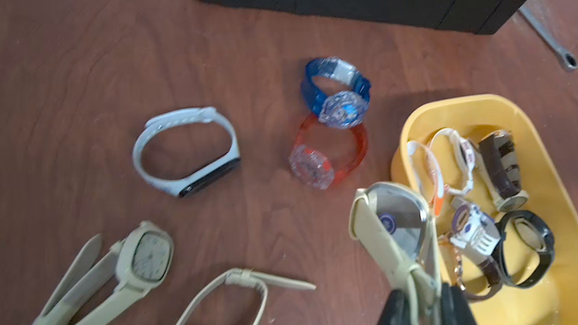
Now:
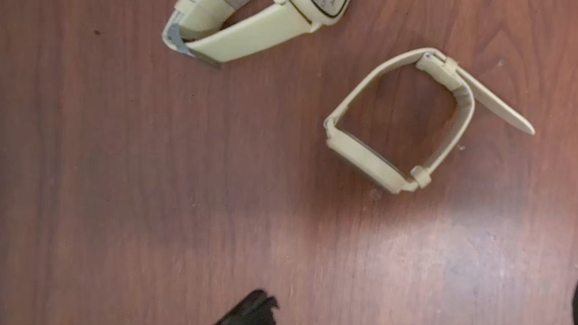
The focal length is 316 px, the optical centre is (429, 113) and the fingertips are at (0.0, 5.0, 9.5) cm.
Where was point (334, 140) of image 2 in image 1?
out of view
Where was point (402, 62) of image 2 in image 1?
[213, 286]
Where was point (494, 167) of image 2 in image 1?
[299, 322]
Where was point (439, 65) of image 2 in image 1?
[238, 277]
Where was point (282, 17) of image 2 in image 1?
[121, 298]
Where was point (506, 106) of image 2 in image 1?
[292, 281]
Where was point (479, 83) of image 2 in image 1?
[269, 275]
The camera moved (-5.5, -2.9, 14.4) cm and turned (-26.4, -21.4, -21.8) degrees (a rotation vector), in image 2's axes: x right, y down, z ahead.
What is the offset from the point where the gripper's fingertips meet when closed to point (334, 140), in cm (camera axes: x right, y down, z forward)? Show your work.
Same point in image 1: out of view, so can't triangulate
Depth by eye ≈ 12.6 cm
Right of the camera = (x - centre x) × depth / focal length = (334 - 429) × 12.6 / 316 = -3.8 cm
Down from the camera = (y - centre y) × depth / focal length = (140 - 113) × 12.6 / 316 = 1.1 cm
From the fingertips = (right, down, depth) - fingertips = (-3.8, 1.1, 12.6) - (0.0, 5.0, 9.5) = (-3.8, -3.9, 3.1) cm
Between the fingers? no
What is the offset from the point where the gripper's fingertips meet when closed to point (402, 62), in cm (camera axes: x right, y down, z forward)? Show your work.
Same point in image 1: (213, 286)
Lens distortion: small
With the camera's turn undone = (213, 286) rotated by (26.4, 21.4, 21.8) degrees = (353, 64)
Shift in x = 353 - 402 = -49 px
Pixels from centre = 353 - 429 = -76 px
Depth = (focal length × move right - pixels from centre × move ahead) / shift = (316 × (-5.5) - (-76) × 14.4) / (-49) = (-1738 - (-1094.4)) / (-49) = -643.6 / (-49) = 13.1 cm
Right of the camera = (x - centre x) × depth / focal length = (402 - 429) × 13.1 / 316 = -1.1 cm
Down from the camera = (y - centre y) × depth / focal length = (62 - 113) × 13.1 / 316 = -2.1 cm
From the fingertips = (right, down, depth) - fingertips = (-1.1, -2.1, 13.1) - (0.0, 5.0, 9.5) = (-1.1, -7.1, 3.6) cm
Between the fingers? no
